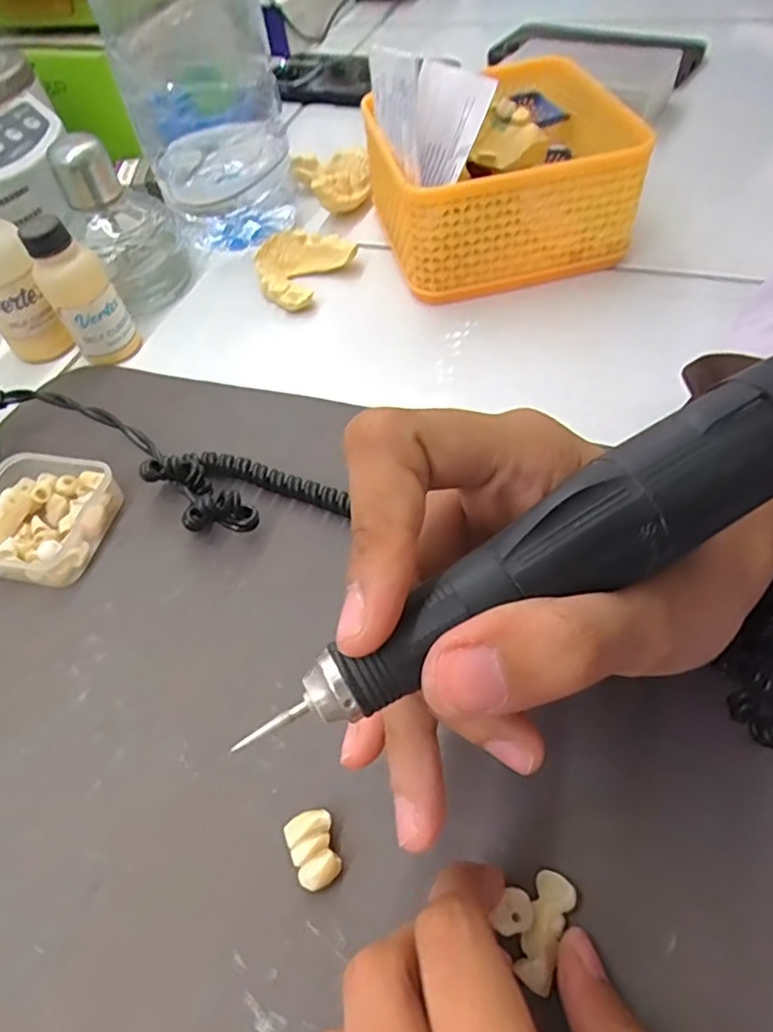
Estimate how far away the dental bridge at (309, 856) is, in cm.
18.4
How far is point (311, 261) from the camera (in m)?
0.35
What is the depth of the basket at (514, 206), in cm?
36.5
